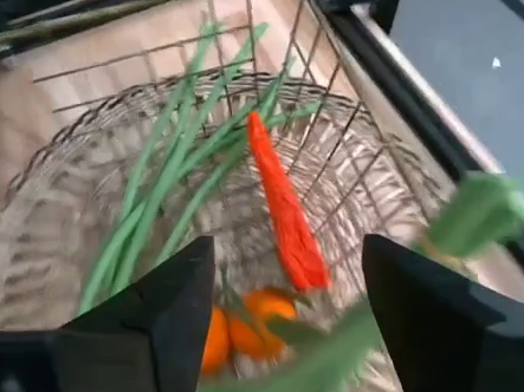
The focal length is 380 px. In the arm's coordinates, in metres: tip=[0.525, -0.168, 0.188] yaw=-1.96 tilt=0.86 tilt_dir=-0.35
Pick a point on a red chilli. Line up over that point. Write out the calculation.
Red chilli: at (283, 209)
Spot straight below the gripper: (286, 323)
Offset right in the image ≈ 0.000 m
Offset up in the image ≈ 0.064 m
Image right, in the arm's axes = (cos(yaw), sin(yaw)) = (cos(-1.96), sin(-1.96)) = (-0.379, -0.925)
Image up, in the arm's axes = (-sin(yaw), cos(yaw)) = (0.925, -0.379)
Move = offset right × image right + offset up × image up = 0.000 × (-0.379, -0.925) + 0.064 × (0.925, -0.379) = (0.059, -0.024) m
New position = tip + move = (0.525, -0.168) + (0.059, -0.024) = (0.584, -0.192) m
Length of the move = √(0.059² + (-0.024)²) = 0.064 m
Lined up to begin with (within 0.02 m)? 0.064 ≥ 0.02, so no
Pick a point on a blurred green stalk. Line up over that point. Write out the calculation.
Blurred green stalk: at (470, 213)
Spot straight below the gripper: (286, 323)
Offset right in the image ≈ 0.064 m
Offset up in the image ≈ 0.020 m
Image right, in the arm's axes = (cos(yaw), sin(yaw)) = (cos(-1.96), sin(-1.96)) = (-0.379, -0.925)
Image up, in the arm's axes = (-sin(yaw), cos(yaw)) = (0.925, -0.379)
Move = offset right × image right + offset up × image up = 0.064 × (-0.379, -0.925) + 0.020 × (0.925, -0.379) = (-0.006, -0.067) m
New position = tip + move = (0.525, -0.168) + (-0.006, -0.067) = (0.519, -0.235) m
Length of the move = √((-0.006)² + (-0.067)²) = 0.067 m
Lined up to begin with (within 0.02 m)? 0.067 ≥ 0.02, so no
